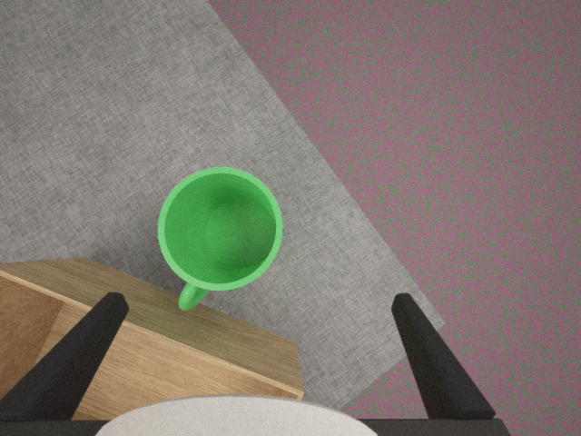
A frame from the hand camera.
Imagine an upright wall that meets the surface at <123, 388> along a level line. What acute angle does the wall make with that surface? 90 degrees.
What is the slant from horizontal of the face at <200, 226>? 89 degrees.
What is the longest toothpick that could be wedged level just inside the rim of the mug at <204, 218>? 0.08 m.
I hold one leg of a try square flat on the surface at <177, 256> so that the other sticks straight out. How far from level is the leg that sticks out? 1 degree.
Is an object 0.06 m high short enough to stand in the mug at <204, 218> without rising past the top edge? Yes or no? Yes.
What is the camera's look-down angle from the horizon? 84 degrees.
